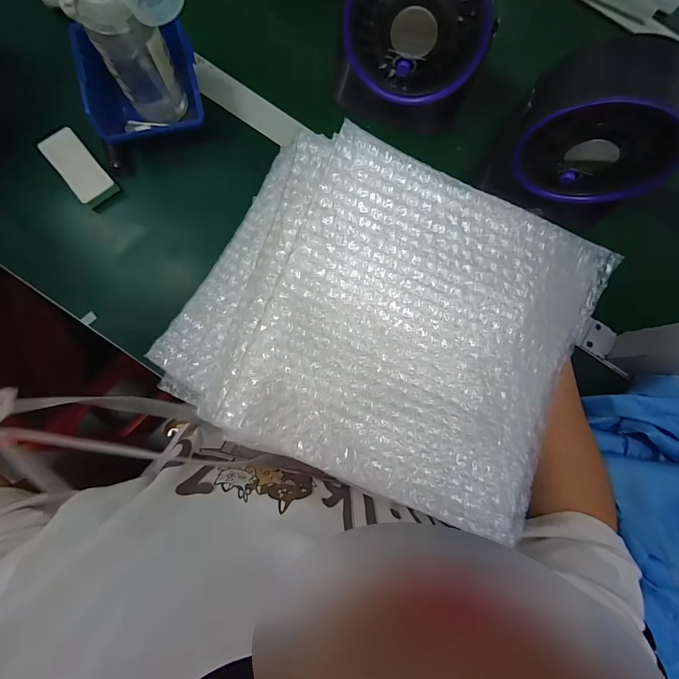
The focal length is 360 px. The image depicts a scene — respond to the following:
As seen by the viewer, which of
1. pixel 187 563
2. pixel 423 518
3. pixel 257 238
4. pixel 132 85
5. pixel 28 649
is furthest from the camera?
pixel 132 85

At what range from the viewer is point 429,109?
42.5 centimetres

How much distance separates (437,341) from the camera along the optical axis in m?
0.298

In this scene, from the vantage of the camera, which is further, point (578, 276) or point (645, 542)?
point (645, 542)

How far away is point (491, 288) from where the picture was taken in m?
0.295

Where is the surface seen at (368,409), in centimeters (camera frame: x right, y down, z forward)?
(2.4, 5.6, 29.2)

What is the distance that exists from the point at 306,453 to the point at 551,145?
371 millimetres

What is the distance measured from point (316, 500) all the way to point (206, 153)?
1.339 feet

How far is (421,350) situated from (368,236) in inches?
4.11

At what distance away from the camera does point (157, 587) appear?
0.626 feet

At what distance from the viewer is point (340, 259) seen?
0.954 feet

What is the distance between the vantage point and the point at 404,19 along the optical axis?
327 mm

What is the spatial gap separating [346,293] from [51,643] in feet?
0.831

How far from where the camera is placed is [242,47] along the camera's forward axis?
0.741m

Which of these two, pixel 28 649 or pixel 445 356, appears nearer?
pixel 28 649

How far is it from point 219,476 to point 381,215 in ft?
0.815

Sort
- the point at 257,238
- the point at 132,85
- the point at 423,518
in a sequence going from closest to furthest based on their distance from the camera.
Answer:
1. the point at 423,518
2. the point at 257,238
3. the point at 132,85

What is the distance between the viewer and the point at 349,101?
16.89 inches

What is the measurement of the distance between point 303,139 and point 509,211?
0.179 metres

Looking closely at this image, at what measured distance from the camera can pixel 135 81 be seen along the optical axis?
1.188ft

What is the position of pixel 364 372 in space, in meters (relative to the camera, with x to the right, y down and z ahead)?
(0.021, 0.027, 0.295)

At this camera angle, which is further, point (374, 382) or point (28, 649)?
point (374, 382)

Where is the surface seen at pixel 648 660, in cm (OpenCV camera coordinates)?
(19.1, 19.9, 22.9)
